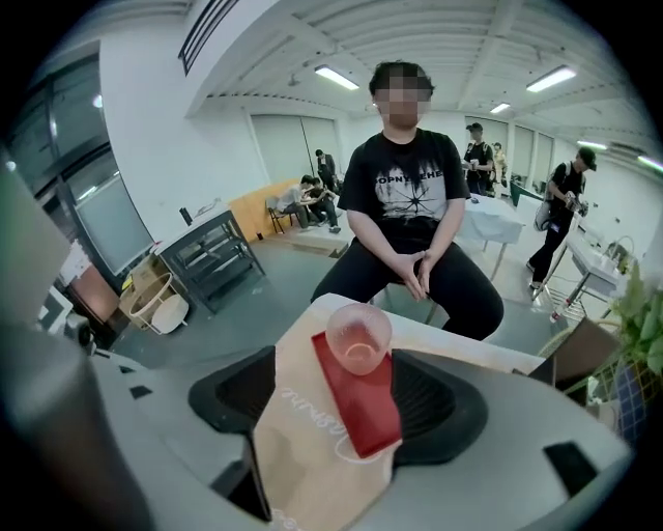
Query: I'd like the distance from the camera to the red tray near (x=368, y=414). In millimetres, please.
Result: Maybe 163 mm.
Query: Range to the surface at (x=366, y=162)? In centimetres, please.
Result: Approximately 51.8 cm.
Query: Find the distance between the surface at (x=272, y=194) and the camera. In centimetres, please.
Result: That's 277.0 cm.
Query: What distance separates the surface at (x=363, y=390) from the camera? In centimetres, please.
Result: Estimated at 19.1 cm.
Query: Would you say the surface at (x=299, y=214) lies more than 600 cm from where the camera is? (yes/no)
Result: No.
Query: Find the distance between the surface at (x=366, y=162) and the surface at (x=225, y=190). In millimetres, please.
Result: Looks like 2690 mm.
